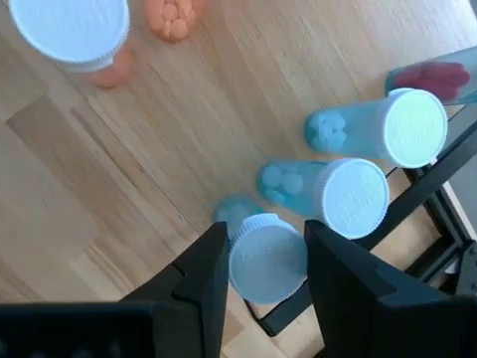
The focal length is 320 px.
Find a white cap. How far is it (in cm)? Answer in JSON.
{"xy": [76, 29], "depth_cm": 7.7}
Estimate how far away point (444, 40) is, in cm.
17.8
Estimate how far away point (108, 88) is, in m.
0.136
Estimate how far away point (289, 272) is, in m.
0.099
